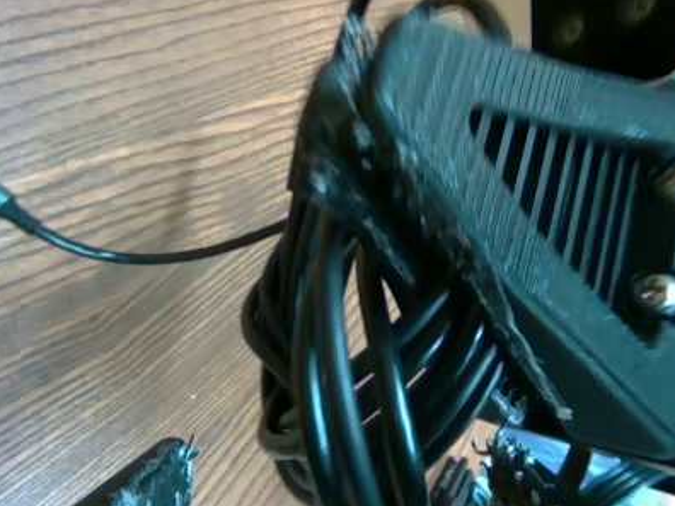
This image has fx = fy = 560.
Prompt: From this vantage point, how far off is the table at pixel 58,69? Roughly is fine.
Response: about 286 millimeters

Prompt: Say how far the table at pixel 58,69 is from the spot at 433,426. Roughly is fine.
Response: about 277 millimeters

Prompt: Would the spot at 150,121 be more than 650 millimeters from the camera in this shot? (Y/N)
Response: N

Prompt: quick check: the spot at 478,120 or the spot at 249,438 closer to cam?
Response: the spot at 478,120

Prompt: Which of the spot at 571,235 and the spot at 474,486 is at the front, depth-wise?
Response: the spot at 571,235

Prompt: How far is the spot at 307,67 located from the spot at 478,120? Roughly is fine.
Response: about 402 millimeters

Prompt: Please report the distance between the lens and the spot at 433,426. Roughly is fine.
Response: about 94 millimeters

